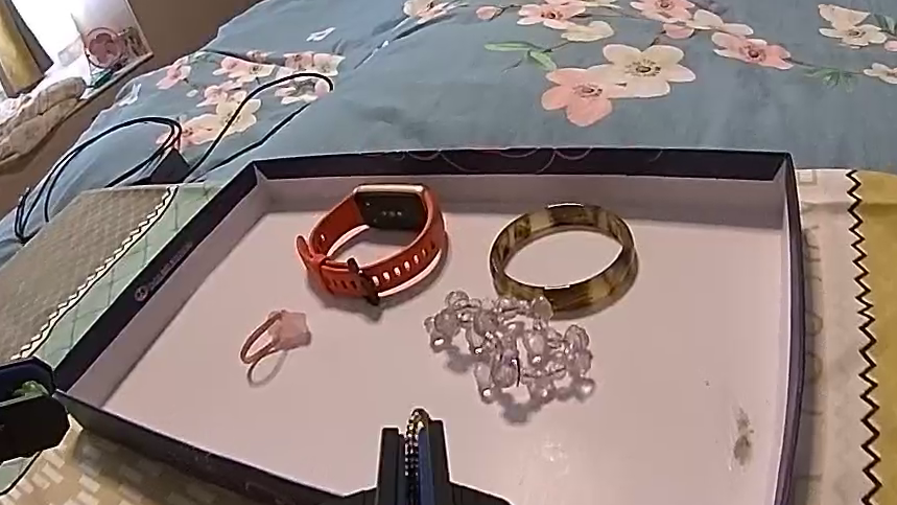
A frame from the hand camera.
Operator: Can you estimate how wide the orange watch located at [375, 204] actually is (centimeters)? Roughly is fine. Digits only.
Robot: 7
